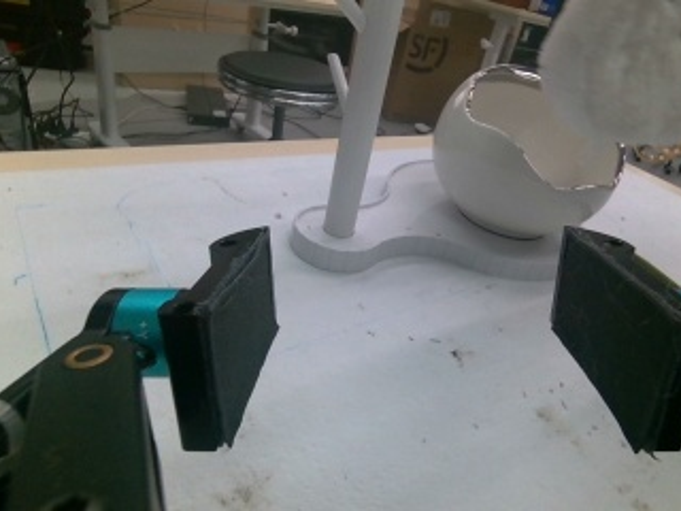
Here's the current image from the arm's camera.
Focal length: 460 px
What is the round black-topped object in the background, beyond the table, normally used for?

Sitting on

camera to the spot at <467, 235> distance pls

32.1 cm

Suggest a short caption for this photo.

Gripper facing a white vessel and stand

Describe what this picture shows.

A robot gripper's two black jaws reach over a white tabletop toward a white stand with a post and a round white vessel with a jagged silver rim, with a cluttered room behind.

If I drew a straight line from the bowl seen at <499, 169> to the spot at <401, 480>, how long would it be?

19.5 cm

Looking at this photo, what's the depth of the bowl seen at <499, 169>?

28.5 cm

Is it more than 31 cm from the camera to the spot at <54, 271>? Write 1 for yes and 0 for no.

0

